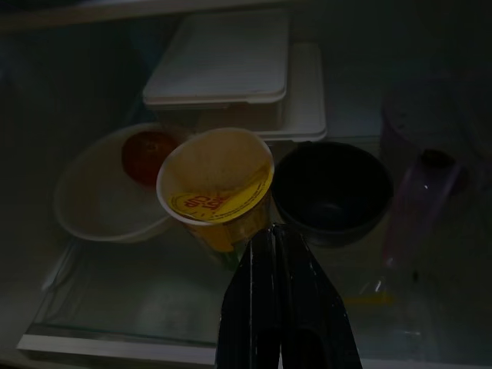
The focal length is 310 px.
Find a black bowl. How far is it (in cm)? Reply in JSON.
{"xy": [332, 190], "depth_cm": 30.2}
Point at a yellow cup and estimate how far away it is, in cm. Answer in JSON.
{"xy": [214, 181], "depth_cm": 28.3}
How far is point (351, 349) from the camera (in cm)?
6.3
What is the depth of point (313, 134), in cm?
31.9
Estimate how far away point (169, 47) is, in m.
0.38
